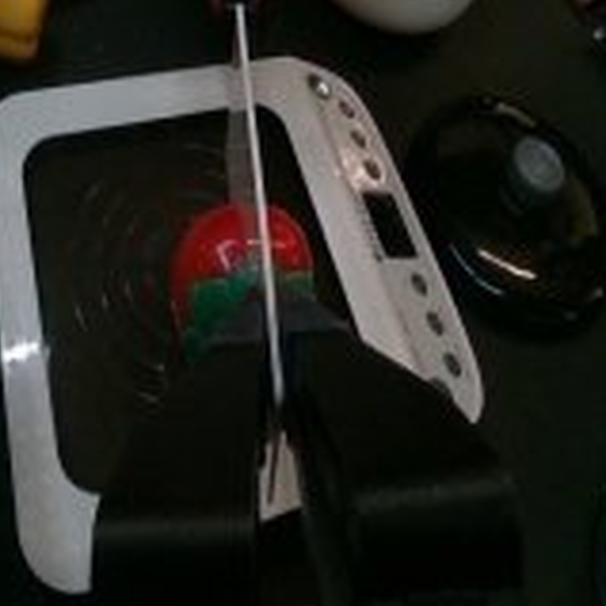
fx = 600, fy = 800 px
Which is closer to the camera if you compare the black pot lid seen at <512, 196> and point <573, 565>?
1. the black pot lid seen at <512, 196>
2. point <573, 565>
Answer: 2
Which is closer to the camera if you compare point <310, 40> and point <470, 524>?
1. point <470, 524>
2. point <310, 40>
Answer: 1
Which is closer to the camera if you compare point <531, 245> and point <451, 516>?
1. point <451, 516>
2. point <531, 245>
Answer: 1
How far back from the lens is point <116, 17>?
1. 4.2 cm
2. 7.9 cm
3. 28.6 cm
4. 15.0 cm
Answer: 3
